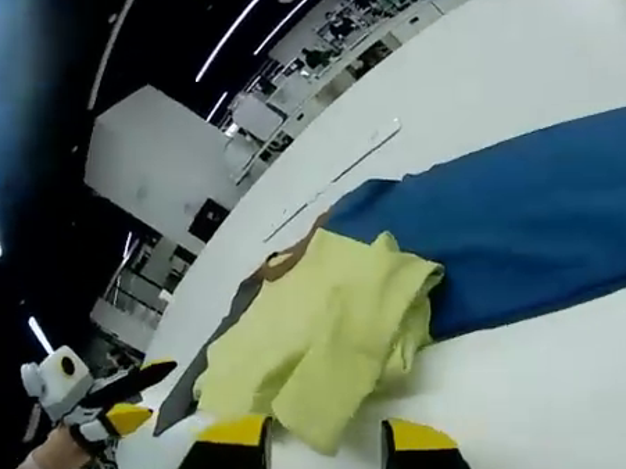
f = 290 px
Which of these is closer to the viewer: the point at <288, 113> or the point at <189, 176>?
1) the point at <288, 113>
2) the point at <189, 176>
1)
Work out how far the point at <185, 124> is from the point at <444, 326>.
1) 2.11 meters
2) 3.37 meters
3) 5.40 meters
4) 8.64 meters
2)
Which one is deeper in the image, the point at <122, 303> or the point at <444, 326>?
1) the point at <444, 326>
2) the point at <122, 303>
2)
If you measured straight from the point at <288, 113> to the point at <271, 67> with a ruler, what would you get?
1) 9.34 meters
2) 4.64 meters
2)
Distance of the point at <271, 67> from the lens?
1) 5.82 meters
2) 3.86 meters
1)
